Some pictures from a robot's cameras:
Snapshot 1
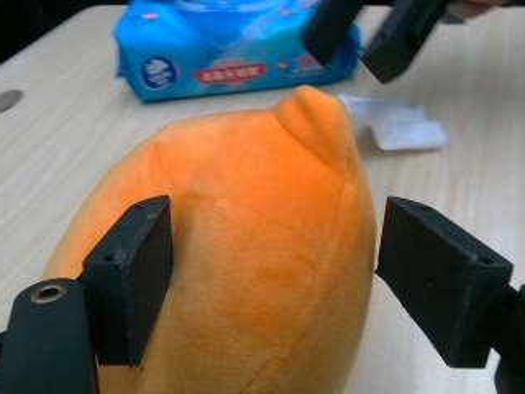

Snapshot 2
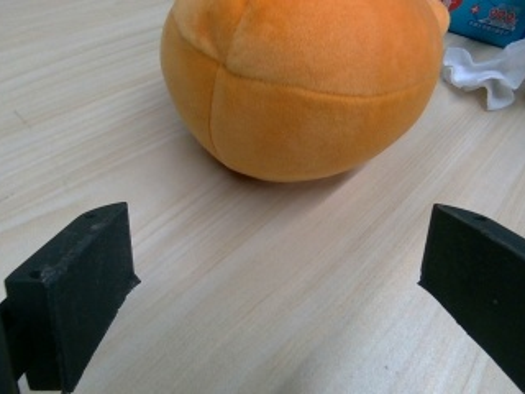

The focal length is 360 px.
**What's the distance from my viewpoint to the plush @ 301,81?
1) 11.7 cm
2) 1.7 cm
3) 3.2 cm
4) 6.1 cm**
1)

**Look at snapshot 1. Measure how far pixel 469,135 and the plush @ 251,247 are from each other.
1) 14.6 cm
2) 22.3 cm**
2)

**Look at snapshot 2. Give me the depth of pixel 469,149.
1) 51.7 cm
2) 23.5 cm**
2)

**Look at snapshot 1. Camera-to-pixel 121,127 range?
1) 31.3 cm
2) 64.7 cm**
1)

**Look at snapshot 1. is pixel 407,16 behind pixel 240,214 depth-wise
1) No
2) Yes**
2)

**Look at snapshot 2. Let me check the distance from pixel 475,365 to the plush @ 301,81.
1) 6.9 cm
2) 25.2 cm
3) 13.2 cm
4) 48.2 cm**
3)

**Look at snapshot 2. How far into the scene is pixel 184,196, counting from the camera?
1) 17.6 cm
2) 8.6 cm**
1)

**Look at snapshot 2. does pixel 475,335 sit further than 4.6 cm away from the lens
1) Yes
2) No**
1)

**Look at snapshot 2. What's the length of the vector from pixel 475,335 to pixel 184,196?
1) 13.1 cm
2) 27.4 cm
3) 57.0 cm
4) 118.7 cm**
1)

